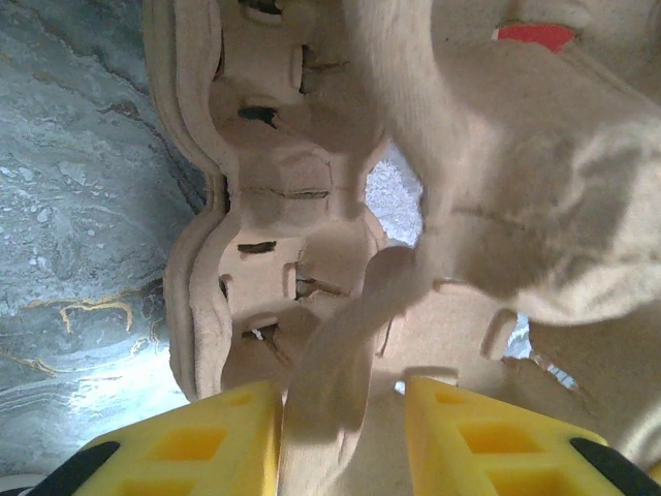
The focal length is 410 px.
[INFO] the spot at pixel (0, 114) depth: 146 millimeters.
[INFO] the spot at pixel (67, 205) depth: 165 millimeters.
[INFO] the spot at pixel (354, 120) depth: 192 millimeters.
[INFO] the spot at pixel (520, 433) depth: 67 millimeters.
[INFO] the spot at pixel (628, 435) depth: 100 millimeters.
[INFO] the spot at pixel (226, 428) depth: 68 millimeters.
